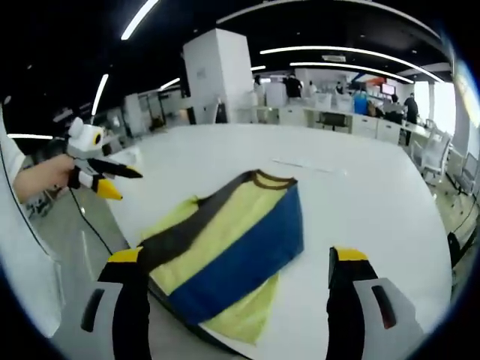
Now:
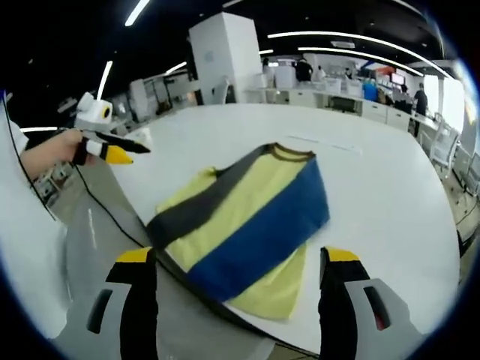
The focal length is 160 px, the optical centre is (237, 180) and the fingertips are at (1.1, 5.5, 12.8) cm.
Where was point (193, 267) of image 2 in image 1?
[173, 291]
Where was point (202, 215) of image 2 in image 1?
[183, 244]
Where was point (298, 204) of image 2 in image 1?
[275, 234]
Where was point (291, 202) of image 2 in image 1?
[268, 232]
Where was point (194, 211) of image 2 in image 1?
[176, 240]
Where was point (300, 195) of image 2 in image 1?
[277, 224]
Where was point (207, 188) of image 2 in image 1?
[189, 217]
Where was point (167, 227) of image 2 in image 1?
[151, 253]
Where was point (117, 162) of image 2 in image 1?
[107, 197]
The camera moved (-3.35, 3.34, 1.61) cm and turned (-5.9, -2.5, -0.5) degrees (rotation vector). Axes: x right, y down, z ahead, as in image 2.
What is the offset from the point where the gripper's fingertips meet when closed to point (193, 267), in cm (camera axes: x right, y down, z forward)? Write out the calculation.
Same point in image 1: (173, 291)
Lens distortion: too large to triangulate
Depth by eye ≈ 23.1 cm
Right of the camera ≈ -7.4 cm
Down from the camera ≈ 14.6 cm
Offset = (right, down, depth) − fingertips = (-7.4, 14.6, 23.1) − (1.1, 5.5, 12.8) = (-8.5, 9.1, 10.3) cm
Would closing now pinch that exact spot? no
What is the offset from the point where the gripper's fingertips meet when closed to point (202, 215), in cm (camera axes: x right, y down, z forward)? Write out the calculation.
Same point in image 1: (183, 244)
Lens distortion: too large to triangulate
Depth by eye ≈ 31.7 cm
Right of the camera ≈ -7.0 cm
Down from the camera ≈ 7.3 cm
Offset = (right, down, depth) − fingertips = (-7.0, 7.3, 31.7) − (1.1, 5.5, 12.8) = (-8.1, 1.8, 18.9) cm
Would closing now pinch that exact spot? no
